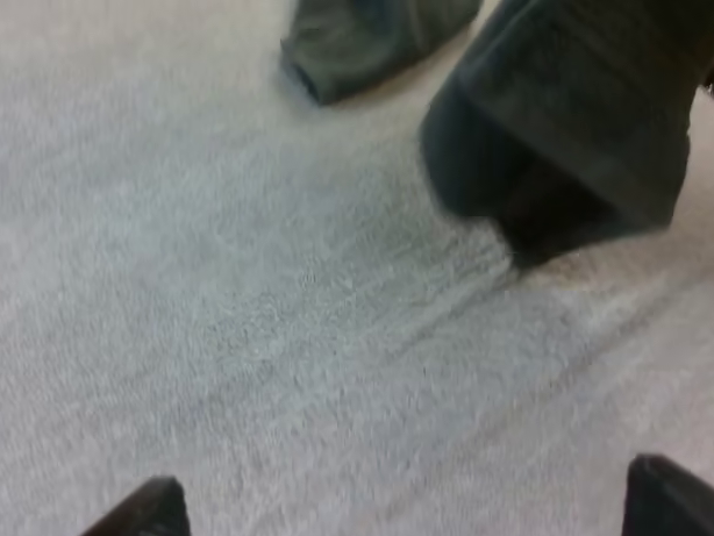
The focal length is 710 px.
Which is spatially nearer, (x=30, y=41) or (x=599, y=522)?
(x=599, y=522)

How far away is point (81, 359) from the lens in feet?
1.245

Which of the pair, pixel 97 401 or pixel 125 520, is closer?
pixel 125 520

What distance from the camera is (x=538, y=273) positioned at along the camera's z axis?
0.458 m

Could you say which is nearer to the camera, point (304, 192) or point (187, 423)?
point (187, 423)

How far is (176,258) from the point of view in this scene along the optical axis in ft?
1.378

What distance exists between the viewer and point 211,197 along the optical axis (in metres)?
0.446

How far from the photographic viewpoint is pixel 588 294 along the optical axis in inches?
17.99

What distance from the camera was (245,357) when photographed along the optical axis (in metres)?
0.395

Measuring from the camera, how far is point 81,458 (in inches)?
13.91

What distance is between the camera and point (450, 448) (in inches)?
15.25

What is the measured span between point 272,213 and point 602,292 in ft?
0.720

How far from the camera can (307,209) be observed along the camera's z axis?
0.453 meters

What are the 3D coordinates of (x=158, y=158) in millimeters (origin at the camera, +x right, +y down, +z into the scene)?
(-125, -69, 455)

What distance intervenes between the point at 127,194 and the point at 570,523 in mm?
318

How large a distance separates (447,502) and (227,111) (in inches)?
11.40

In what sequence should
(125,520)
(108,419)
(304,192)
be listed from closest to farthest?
(125,520) → (108,419) → (304,192)

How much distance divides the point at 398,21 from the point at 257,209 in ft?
0.624

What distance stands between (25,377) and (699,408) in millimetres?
384

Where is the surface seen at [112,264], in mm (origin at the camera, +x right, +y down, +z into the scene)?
(-140, -2, 411)

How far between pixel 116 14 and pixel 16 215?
0.179m

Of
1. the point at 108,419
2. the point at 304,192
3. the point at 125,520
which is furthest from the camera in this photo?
the point at 304,192

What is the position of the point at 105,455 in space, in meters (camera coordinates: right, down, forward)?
(-0.125, 0.093, 0.356)
